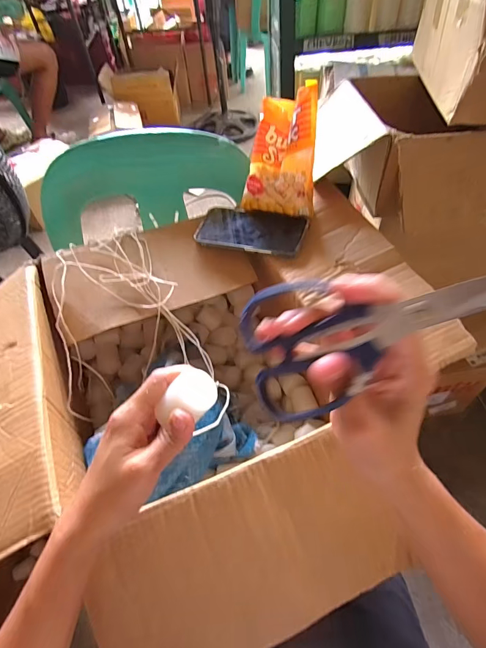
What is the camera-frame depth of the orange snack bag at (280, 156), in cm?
55.5
